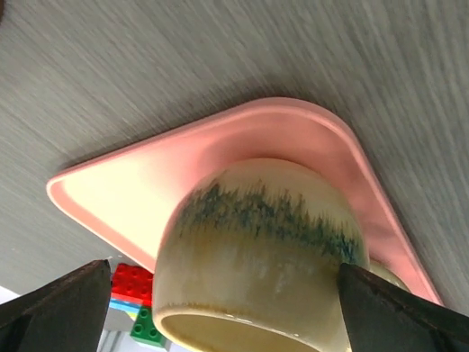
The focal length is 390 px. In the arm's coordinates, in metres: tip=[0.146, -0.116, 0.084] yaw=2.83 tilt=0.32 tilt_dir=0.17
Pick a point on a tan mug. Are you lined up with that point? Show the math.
Tan mug: pixel (263, 234)
Where the gripper would land: (223, 264)
Error right in the image ≈ 0.012 m
Error up in the image ≈ 0.010 m
Image right, in the arm's axes = (cos(yaw), sin(yaw)) = (cos(2.83), sin(2.83)) = (-0.952, 0.307)
Image up, in the arm's axes = (-sin(yaw), cos(yaw)) = (-0.307, -0.952)
Move = error right × image right + error up × image up = 0.012 × (-0.952, 0.307) + 0.010 × (-0.307, -0.952) = (-0.014, -0.006) m
Goal = tip + move = (0.146, -0.116) + (-0.014, -0.006) = (0.132, -0.122) m
Length of the move = √((-0.014)² + (-0.006)²) = 0.015 m
Lined up (within 0.02 m)? 0.015 < 0.02, so yes
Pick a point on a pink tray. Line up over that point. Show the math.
Pink tray: pixel (120, 193)
Where the gripper would land: (223, 264)
Error right in the image ≈ -0.097 m
Error up in the image ≈ -0.085 m (measured parallel to the ground, though from here the point appears above the landing spot)
Image right, in the arm's axes = (cos(yaw), sin(yaw)) = (cos(2.83), sin(2.83)) = (-0.952, 0.307)
Image up, in the arm's axes = (-sin(yaw), cos(yaw)) = (-0.307, -0.952)
Move = error right × image right + error up × image up = -0.097 × (-0.952, 0.307) + (-0.085) × (-0.307, -0.952) = (0.118, 0.051) m
Goal = tip + move = (0.146, -0.116) + (0.118, 0.051) = (0.264, -0.065) m
Length of the move = √(0.118² + 0.051²) = 0.129 m
Lined up before the move (within 0.02 m)? 0.129 ≥ 0.02, so no
